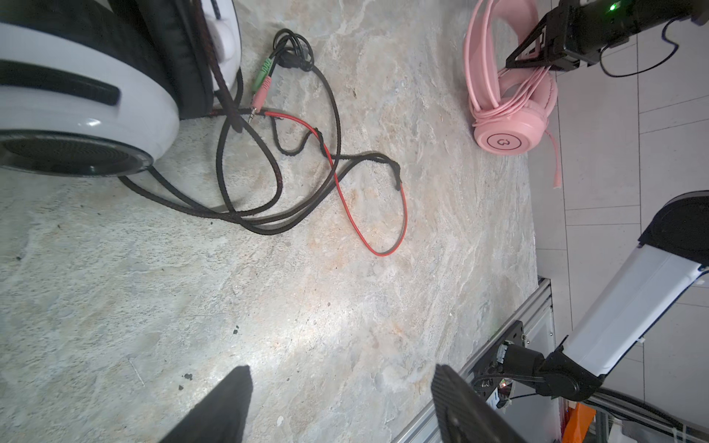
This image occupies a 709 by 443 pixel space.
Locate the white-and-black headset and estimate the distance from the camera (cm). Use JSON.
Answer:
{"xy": [88, 111], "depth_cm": 10.7}

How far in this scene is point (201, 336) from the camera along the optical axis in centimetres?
21.2

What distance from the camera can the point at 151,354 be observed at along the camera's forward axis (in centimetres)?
19.3

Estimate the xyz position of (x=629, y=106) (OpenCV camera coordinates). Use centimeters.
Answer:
(58.9, -25.0, 51.0)

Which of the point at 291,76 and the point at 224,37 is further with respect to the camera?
the point at 291,76

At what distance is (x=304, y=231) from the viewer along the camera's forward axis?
0.872ft

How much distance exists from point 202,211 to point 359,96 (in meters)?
0.222

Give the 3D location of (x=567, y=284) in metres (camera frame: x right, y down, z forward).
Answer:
(0.602, 0.122, 0.662)

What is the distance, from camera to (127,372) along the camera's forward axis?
18.5cm

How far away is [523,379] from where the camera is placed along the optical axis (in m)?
0.455

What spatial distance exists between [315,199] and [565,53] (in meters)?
0.410

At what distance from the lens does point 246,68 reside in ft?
0.757

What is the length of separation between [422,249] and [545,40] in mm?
340

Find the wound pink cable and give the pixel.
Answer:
(514, 96)

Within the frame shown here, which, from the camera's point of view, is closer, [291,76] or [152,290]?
[152,290]

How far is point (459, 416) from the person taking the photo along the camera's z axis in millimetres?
67

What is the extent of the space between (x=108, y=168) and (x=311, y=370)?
0.786ft

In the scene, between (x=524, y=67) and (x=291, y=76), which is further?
(x=524, y=67)

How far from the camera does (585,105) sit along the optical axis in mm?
558
